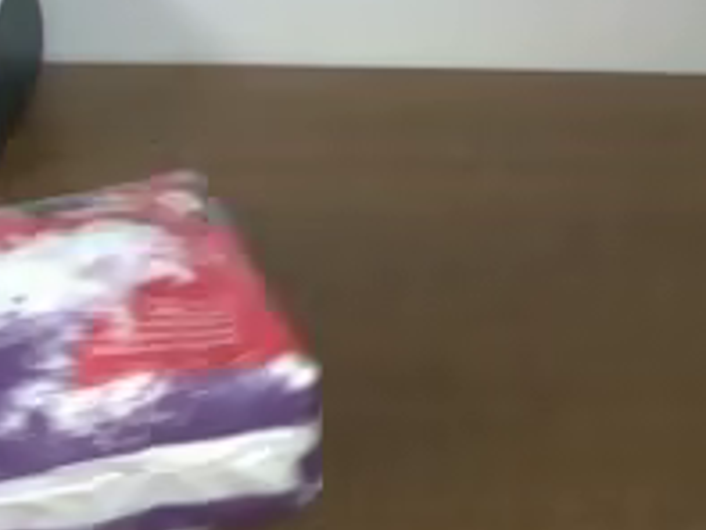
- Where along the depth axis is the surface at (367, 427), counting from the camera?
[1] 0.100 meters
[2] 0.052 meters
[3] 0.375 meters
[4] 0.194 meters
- 3
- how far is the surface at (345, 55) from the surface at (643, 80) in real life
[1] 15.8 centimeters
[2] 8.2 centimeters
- 1
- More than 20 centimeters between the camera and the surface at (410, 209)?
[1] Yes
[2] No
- 1
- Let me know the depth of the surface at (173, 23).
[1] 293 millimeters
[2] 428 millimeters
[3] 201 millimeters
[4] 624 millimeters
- 4
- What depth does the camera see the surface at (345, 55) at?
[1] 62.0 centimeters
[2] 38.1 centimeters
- 1
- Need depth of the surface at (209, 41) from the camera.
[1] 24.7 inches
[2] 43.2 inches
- 1
